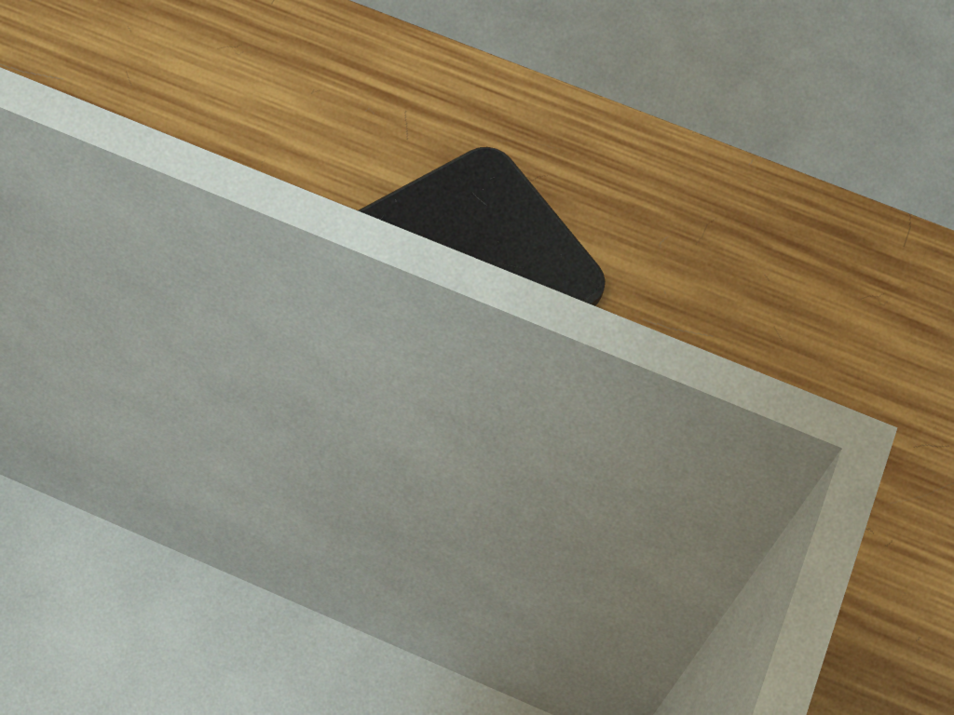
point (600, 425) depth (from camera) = 294 mm
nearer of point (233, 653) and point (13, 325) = Point (13, 325)
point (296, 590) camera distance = 458 mm
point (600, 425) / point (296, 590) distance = 190 mm
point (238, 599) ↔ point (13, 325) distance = 132 mm
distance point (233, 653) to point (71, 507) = 69 mm
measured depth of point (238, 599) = 468 mm
